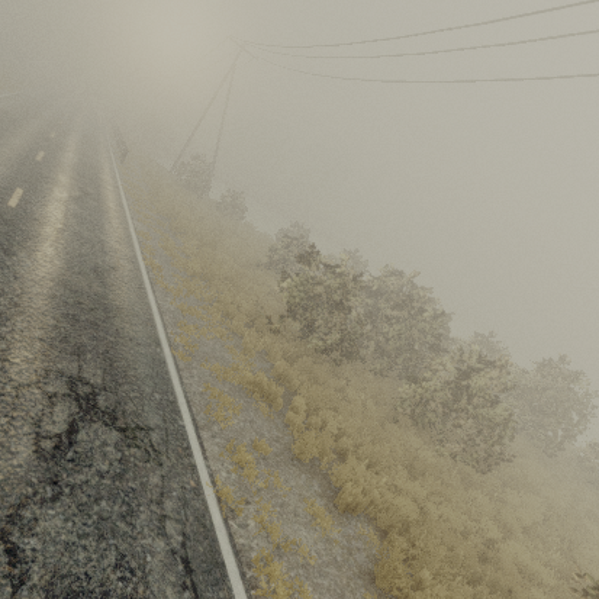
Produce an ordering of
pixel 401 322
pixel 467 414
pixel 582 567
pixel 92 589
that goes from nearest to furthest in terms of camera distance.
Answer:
pixel 92 589
pixel 582 567
pixel 467 414
pixel 401 322

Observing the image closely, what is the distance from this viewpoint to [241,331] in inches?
503

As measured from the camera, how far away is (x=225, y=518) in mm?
6118

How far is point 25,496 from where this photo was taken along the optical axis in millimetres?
4490

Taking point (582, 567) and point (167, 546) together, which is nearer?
point (167, 546)

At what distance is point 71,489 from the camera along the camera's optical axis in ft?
16.1

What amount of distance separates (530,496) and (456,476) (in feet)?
10.2

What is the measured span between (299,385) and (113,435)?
21.3 ft

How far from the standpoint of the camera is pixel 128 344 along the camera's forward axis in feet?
27.7

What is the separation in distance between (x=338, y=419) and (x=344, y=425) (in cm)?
18

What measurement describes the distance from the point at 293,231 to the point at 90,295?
24068mm

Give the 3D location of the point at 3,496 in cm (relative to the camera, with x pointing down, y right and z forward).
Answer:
(189, -286, 436)

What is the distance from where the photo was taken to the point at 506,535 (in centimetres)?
1064

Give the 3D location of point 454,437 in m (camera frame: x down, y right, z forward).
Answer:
(4.01, 4.49, 14.27)

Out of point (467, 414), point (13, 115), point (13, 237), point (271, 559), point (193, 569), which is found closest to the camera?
point (193, 569)

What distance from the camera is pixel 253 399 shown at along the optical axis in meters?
9.79

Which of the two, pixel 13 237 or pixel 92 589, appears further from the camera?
pixel 13 237

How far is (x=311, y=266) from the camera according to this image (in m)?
14.1

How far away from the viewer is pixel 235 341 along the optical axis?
12237mm

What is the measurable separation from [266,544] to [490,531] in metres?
5.79

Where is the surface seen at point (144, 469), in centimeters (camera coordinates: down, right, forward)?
(214, -199, 586)
